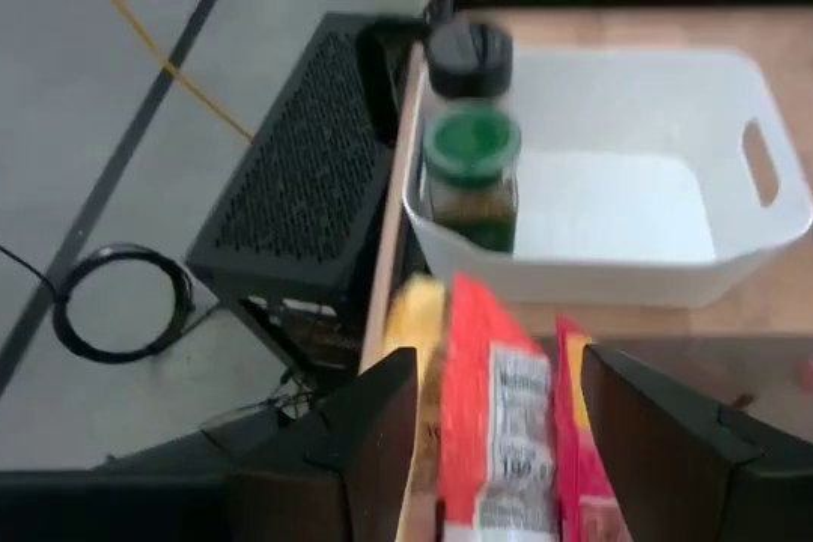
- Is the small jar at (471,136) still farther away than 30 centimeters along the line the tool tip is pointing?
- no
- In this wrist-cam shot, should you move up or down to point straight at the small jar at (471,136)?
- Go up to aim at the small jar at (471,136).
